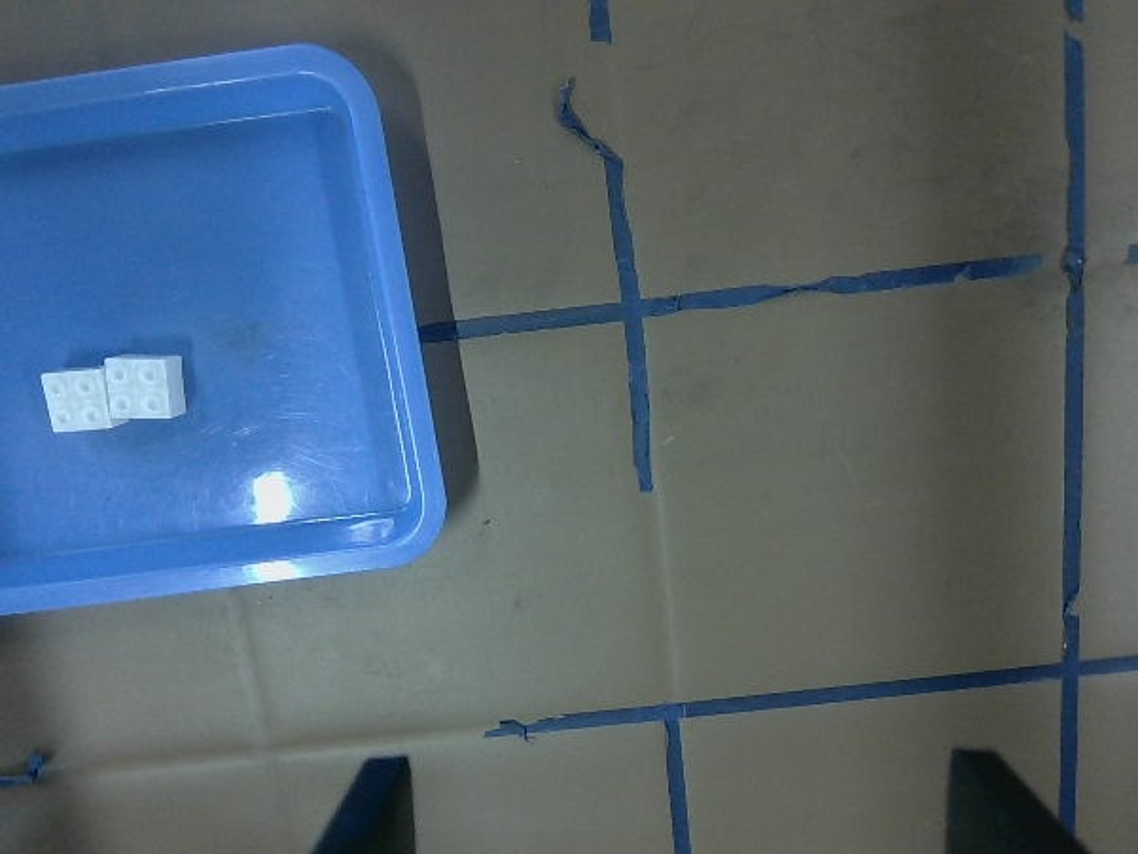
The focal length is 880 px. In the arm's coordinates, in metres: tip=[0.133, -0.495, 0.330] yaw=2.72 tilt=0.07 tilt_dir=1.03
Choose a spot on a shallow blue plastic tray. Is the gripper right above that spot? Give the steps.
Shallow blue plastic tray: at (199, 207)
Going straight down, the gripper lands at: (638, 460)
Offset right in the image ≈ -0.228 m
Offset up in the image ≈ 0.140 m
Image right, in the arm's axes = (cos(yaw), sin(yaw)) = (cos(2.72), sin(2.72)) = (-0.912, 0.409)
Image up, in the arm's axes = (-sin(yaw), cos(yaw)) = (-0.409, -0.912)
Move = offset right * image right + offset up * image up = -0.228 * (-0.912, 0.409) + 0.140 * (-0.409, -0.912) = (0.151, -0.221) m
New position = tip + move = (0.133, -0.495) + (0.151, -0.221) = (0.284, -0.716) m
Distance to move = sqrt(0.151^2 + (-0.221)^2) = 0.268 m
Lined up (within 0.02 m)? 0.268 >= 0.02, so no
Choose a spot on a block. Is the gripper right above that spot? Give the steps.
Block: at (144, 383)
Going straight down, the gripper lands at: (638, 460)
Offset right in the image ≈ -0.259 m
Offset up in the image ≈ 0.049 m
Image right, in the arm's axes = (cos(yaw), sin(yaw)) = (cos(2.72), sin(2.72)) = (-0.912, 0.409)
Image up, in the arm's axes = (-sin(yaw), cos(yaw)) = (-0.409, -0.912)
Move = offset right * image right + offset up * image up = -0.259 * (-0.912, 0.409) + 0.049 * (-0.409, -0.912) = (0.216, -0.151) m
New position = tip + move = (0.133, -0.495) + (0.216, -0.151) = (0.349, -0.646) m
Distance to move = sqrt(0.216^2 + (-0.151)^2) = 0.264 m
Lined up (within 0.02 m)? 0.264 >= 0.02, so no
